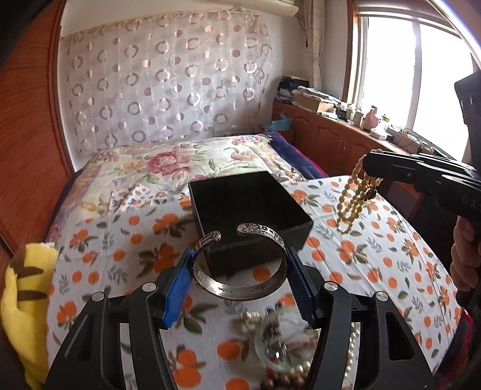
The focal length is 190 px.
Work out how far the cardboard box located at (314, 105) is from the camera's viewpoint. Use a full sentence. The cardboard box located at (314, 105) lies at roughly 148.0 cm from the camera.
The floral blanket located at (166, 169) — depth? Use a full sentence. The camera is separated from the floral blanket located at (166, 169) by 94.8 cm.
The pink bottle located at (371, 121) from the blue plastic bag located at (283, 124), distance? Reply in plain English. Straight-line distance, the pink bottle located at (371, 121) to the blue plastic bag located at (283, 124): 90.8 cm.
